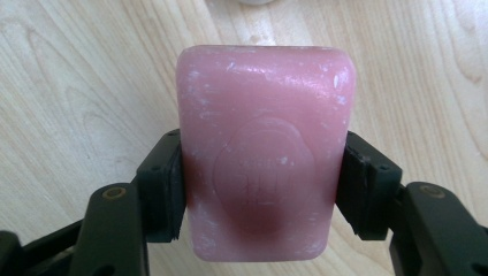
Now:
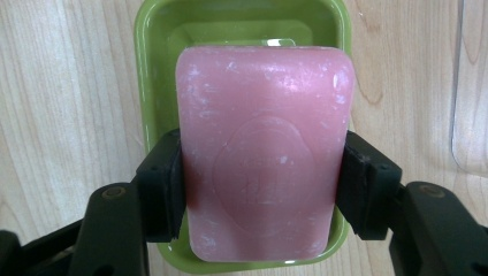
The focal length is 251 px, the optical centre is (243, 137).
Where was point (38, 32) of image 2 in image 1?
out of view
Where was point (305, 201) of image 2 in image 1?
moved
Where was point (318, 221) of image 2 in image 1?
moved
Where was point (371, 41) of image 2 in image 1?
out of view
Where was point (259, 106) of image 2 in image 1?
moved
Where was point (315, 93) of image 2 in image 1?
moved
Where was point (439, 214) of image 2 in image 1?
on the gripper
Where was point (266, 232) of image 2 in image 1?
moved
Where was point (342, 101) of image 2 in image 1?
moved
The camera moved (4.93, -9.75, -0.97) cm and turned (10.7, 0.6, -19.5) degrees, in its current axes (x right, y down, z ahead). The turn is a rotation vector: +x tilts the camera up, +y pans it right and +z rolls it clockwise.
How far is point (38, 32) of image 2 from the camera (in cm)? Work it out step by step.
In image 1: out of view, so can't triangulate
Depth ≈ 13.2 cm
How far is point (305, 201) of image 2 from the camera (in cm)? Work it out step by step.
In image 1: it moved, so can't triangulate
Depth ≈ 6.9 cm
